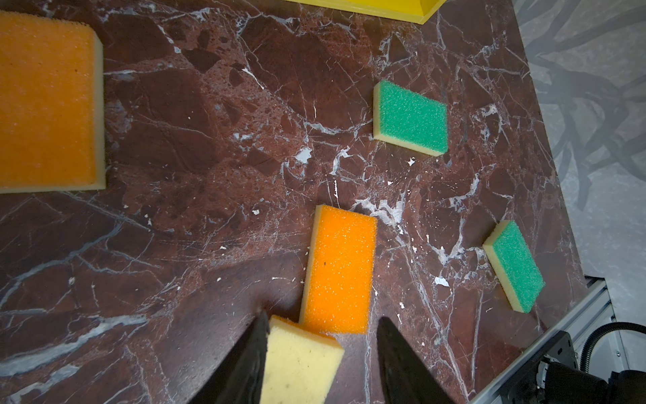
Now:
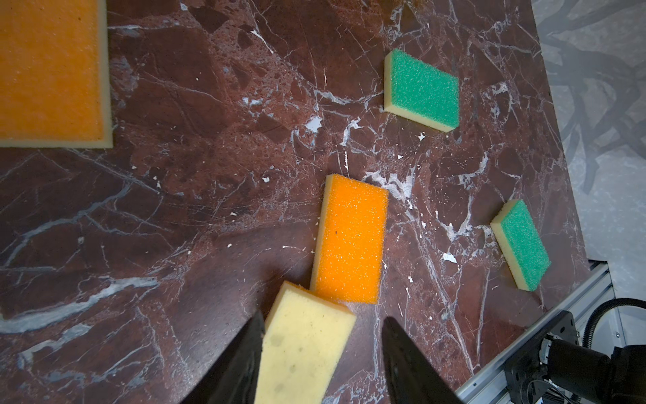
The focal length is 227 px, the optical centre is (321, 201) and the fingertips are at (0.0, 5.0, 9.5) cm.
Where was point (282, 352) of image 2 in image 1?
[269, 389]
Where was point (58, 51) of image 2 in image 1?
[55, 102]
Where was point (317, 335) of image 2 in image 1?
[305, 371]
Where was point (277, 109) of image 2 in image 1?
[267, 143]
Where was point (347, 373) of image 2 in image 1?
out of view
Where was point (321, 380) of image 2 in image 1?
out of view
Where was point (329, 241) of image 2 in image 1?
[318, 273]
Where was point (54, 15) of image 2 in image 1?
[52, 68]
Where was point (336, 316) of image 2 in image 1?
[324, 350]
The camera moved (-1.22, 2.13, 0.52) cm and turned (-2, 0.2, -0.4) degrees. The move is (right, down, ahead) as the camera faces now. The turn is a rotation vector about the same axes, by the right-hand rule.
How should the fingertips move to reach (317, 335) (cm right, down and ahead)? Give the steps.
In image 1: (305, 371)
Lens distortion: small, but non-square pixels can throw off triangulation
Depth ≈ 18.5 cm
Right of the camera ≈ -0.3 cm
Down from the camera ≈ 10.3 cm
Offset = (right, down, depth) - fingertips = (-0.3, 10.3, 18.5) - (0.0, 5.0, 9.5) = (-0.3, 5.3, 9.0) cm
If I closed now, would that point be between the fingertips? no
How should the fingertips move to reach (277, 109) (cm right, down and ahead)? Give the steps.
In image 1: (267, 143)
Lens distortion: small, but non-square pixels can throw off triangulation
Depth ≈ 22.8 cm
Right of the camera ≈ -4.4 cm
Down from the camera ≈ -8.6 cm
Offset = (right, down, depth) - fingertips = (-4.4, -8.6, 22.8) - (0.0, 5.0, 9.5) = (-4.4, -13.6, 13.3) cm
If I closed now, would that point be between the fingertips? no
